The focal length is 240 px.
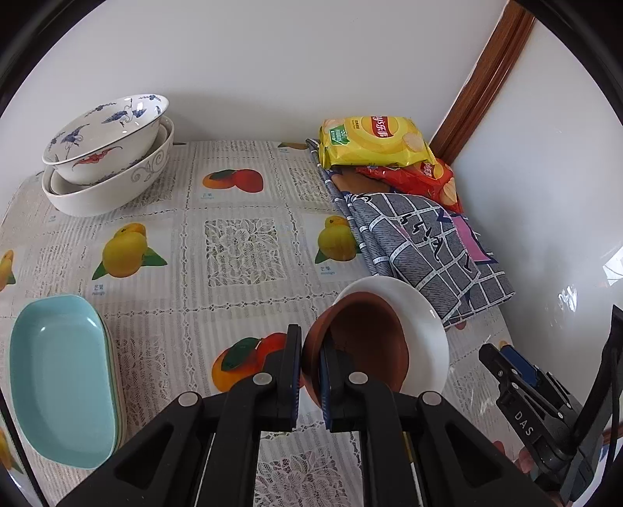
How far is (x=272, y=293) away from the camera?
0.230 m

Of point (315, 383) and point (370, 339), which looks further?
point (370, 339)

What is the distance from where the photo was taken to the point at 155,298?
0.190 meters

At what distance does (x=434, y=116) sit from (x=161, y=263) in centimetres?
62.3

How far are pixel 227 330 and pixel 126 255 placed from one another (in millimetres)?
133

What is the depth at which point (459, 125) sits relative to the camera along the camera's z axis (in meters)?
0.417

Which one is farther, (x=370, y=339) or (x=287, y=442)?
(x=287, y=442)

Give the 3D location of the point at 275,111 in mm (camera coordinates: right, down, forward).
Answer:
(-56, -278, 348)

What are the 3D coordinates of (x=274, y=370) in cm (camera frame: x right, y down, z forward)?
(-1.2, 3.7, 8.3)

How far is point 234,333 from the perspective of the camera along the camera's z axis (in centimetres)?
19.9

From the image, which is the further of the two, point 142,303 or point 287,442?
point 142,303

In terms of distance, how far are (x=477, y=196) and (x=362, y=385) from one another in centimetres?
58.9

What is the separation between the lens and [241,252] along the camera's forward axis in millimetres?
244

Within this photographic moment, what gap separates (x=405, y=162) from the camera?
319mm

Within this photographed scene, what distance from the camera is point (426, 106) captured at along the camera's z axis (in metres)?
0.401

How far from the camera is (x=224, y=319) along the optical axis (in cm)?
20.2

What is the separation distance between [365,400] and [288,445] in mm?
145

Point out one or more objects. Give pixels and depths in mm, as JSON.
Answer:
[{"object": "fruit-print tablecloth", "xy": [233, 249], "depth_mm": 242}, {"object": "brown bowl", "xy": [361, 346], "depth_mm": 134}, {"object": "white bowl", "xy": [424, 323], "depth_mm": 203}]
